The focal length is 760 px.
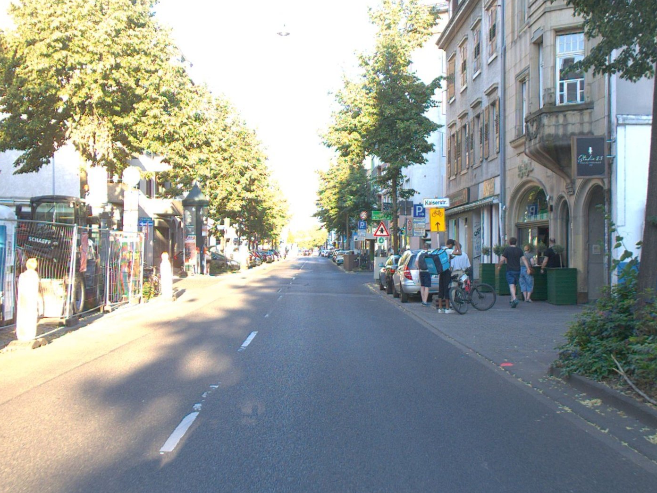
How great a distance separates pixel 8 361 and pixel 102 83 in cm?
1320

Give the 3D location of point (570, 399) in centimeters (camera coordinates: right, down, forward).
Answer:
(254, 153, 801)

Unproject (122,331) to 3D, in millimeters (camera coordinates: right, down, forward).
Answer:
(-4066, 1607, 15070)

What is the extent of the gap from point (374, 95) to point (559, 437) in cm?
2749

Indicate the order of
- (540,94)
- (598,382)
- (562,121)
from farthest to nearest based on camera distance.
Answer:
1. (540,94)
2. (562,121)
3. (598,382)

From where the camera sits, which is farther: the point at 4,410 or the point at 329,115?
the point at 329,115

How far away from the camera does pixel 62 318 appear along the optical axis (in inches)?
625

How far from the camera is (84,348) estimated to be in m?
12.5

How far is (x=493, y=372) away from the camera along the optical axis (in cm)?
977

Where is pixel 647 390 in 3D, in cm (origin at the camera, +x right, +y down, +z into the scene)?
(312, 134, 746)

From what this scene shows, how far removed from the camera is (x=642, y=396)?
24.2 feet

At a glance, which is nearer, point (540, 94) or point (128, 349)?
point (128, 349)

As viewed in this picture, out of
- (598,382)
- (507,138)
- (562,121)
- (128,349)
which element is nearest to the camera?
(598,382)

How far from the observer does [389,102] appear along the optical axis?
1311 inches

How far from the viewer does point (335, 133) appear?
110ft

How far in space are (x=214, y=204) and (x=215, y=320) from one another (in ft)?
117

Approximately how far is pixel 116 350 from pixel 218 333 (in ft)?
8.69

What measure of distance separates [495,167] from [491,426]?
24488mm

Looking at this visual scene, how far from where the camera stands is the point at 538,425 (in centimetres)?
683

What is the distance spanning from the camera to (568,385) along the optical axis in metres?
8.79

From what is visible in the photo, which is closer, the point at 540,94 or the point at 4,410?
the point at 4,410

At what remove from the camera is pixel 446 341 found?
44.7 feet

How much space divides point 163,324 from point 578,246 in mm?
11923
